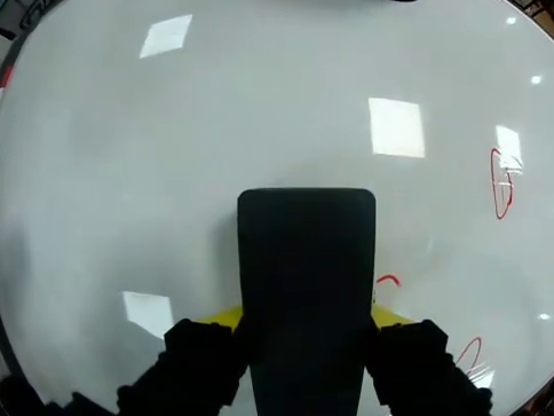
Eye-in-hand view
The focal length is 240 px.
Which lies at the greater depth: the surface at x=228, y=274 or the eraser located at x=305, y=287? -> surface at x=228, y=274
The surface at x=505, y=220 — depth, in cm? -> 11.2
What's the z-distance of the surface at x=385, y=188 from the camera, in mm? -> 114
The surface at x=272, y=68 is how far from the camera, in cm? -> 11.6
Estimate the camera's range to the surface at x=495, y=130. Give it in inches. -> 4.4
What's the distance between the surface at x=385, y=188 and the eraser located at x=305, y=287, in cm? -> 6.8
